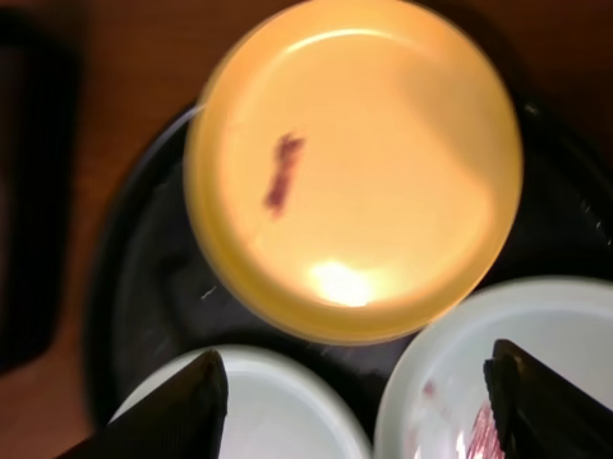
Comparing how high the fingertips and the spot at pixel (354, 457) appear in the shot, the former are higher.
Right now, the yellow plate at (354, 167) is 157 mm from the gripper tips.
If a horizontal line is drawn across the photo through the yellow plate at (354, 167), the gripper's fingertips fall below it.
